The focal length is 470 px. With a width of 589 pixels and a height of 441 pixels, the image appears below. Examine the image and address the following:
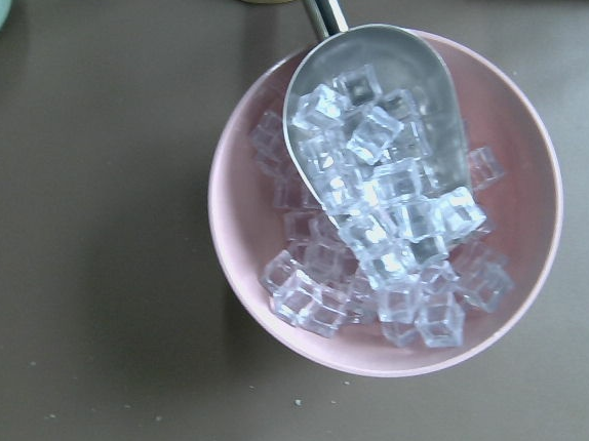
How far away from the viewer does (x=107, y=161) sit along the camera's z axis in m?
0.36

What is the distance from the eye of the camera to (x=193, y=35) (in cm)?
37.9

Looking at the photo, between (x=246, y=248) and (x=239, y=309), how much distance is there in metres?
0.07

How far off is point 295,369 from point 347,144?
0.562ft

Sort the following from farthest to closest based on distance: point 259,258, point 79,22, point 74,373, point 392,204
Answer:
point 79,22
point 74,373
point 259,258
point 392,204

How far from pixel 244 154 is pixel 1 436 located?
10.27 inches

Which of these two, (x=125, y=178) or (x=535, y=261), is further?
(x=125, y=178)

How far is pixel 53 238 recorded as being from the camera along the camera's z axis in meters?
0.35

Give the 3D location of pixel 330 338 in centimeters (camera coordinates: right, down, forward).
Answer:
(2.3, 7.4, 29.4)

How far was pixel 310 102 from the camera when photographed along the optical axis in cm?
27.4

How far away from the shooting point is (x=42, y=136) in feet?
1.20

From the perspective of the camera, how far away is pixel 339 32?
10.28 inches

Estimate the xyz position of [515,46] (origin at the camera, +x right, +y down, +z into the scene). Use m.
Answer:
(0.182, -0.143, 0.385)

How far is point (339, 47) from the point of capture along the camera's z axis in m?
0.27

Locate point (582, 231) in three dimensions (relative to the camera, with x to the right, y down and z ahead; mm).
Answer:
(225, 8, 365)

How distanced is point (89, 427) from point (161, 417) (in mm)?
50

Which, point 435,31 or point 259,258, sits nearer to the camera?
point 259,258

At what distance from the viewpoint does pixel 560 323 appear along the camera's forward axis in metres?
0.35

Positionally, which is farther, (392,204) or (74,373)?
(74,373)

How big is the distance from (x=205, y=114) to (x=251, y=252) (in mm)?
127

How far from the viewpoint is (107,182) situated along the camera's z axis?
36.2 cm

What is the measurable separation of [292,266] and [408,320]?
0.262 ft

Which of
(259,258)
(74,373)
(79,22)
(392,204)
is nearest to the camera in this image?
(392,204)
